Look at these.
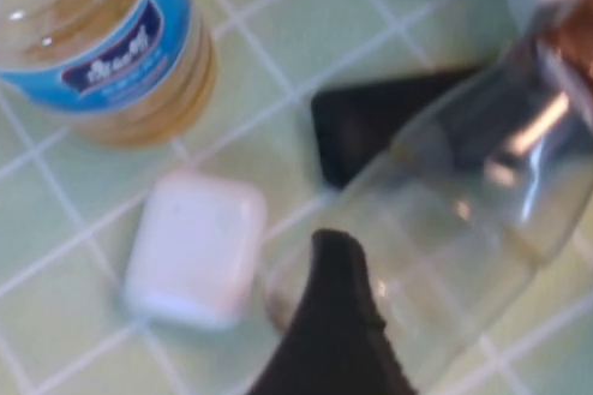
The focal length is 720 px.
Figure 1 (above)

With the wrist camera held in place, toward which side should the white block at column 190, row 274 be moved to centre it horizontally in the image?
Right
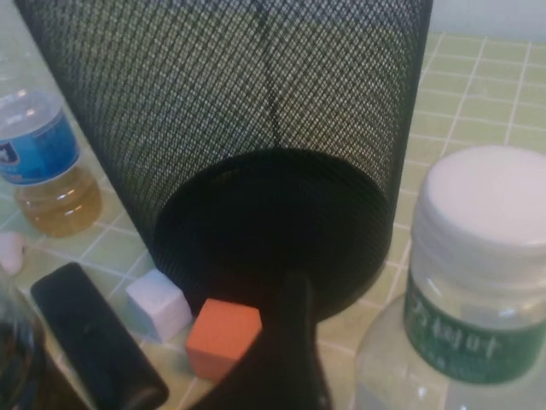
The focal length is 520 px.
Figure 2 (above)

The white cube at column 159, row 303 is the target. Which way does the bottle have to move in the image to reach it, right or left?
Right
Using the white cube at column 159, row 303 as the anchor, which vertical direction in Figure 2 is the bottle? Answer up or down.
Up
